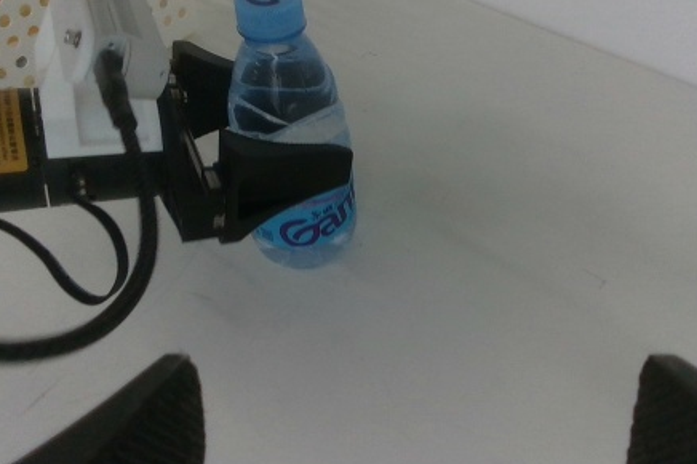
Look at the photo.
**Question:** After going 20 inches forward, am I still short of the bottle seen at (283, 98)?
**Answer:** No.

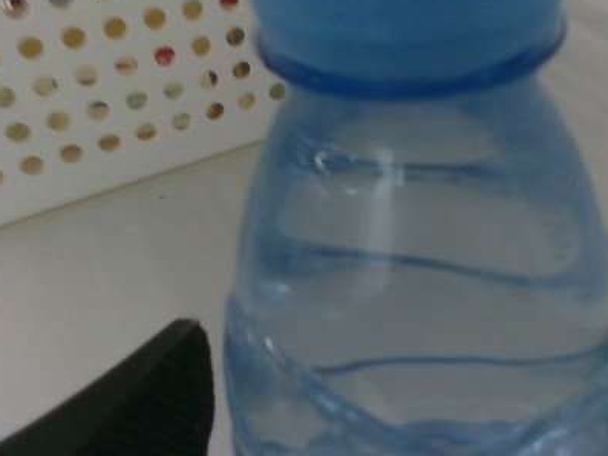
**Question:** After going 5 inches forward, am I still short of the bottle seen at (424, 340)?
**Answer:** No.

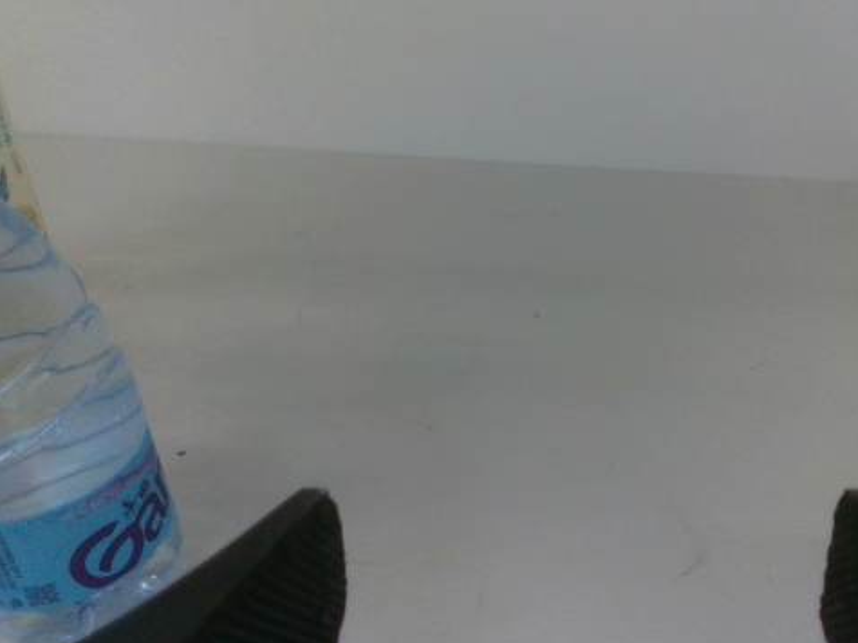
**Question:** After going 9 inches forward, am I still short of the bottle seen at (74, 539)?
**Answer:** No.

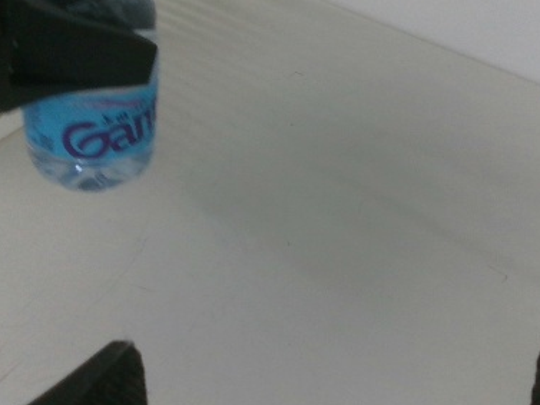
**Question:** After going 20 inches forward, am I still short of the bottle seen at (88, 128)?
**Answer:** No.

